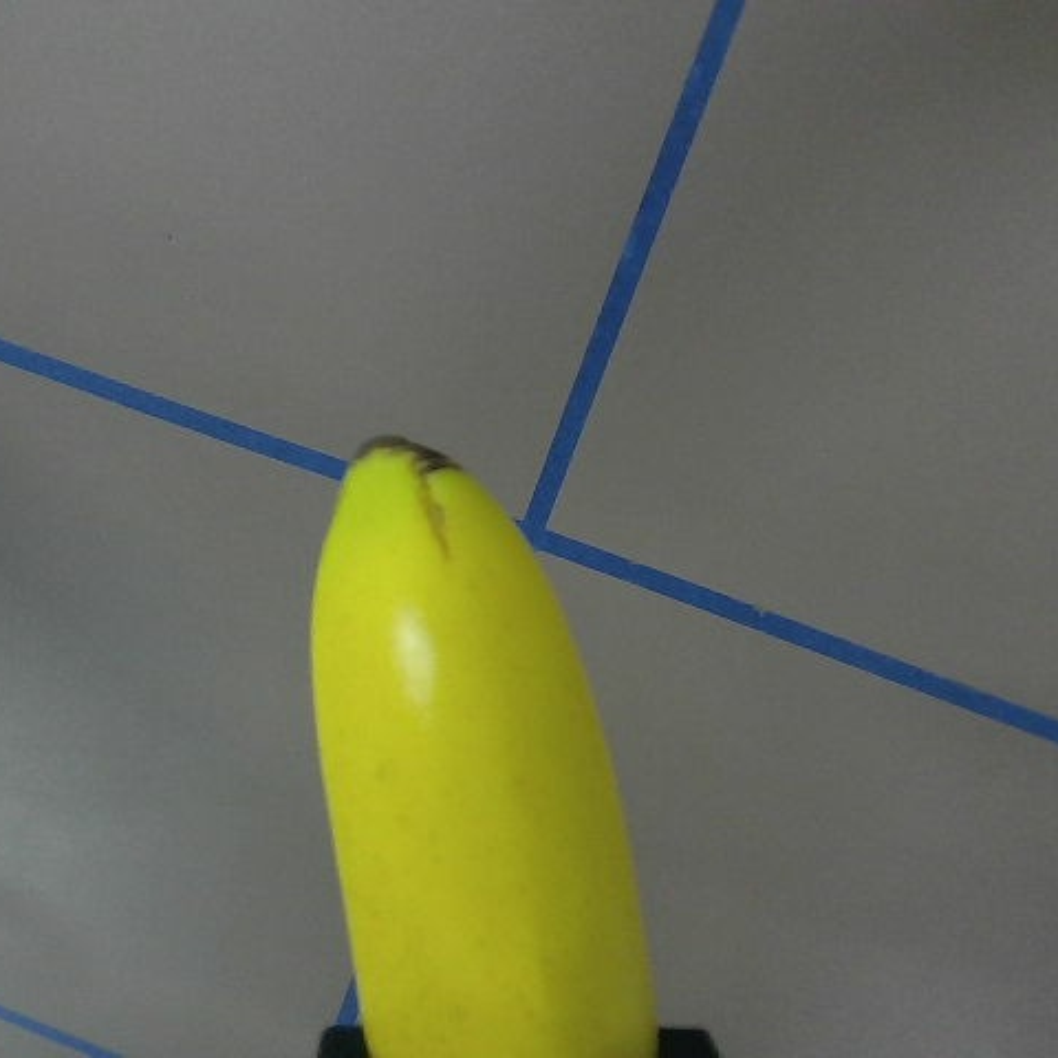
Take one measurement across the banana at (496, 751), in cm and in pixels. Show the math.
Actual span ≈ 3.8 cm
Endpoints: (325, 780), (599, 734)
Span in the image = √((599 − 325)² + (780 − 734)²) = 278 px
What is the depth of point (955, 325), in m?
0.38
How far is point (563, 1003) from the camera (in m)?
0.12
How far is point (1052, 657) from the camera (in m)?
0.42
